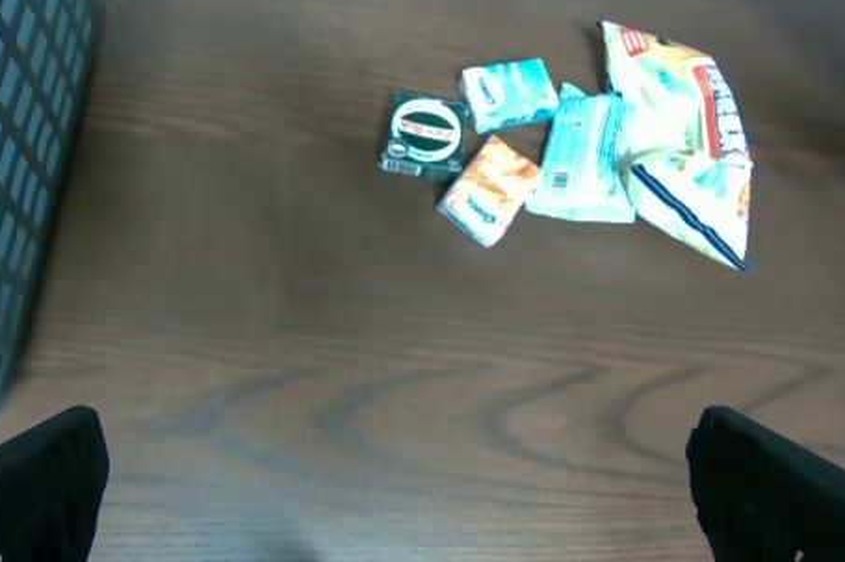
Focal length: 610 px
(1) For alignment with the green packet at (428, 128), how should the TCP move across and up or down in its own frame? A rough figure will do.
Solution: You'd move 3 centimetres right and 7 centimetres down.
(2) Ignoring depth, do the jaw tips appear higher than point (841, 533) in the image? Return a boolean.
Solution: True.
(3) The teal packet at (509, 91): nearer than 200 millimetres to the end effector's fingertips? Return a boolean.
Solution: False
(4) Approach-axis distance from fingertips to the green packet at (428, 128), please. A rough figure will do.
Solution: Still 40 centimetres.
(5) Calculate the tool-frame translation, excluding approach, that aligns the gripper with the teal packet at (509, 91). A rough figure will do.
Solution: It's 10 centimetres right and 4 centimetres down in the gripper's frame.
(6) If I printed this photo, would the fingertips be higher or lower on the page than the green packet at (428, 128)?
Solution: In the photo, the fingertips appear lower than the green packet at (428, 128).
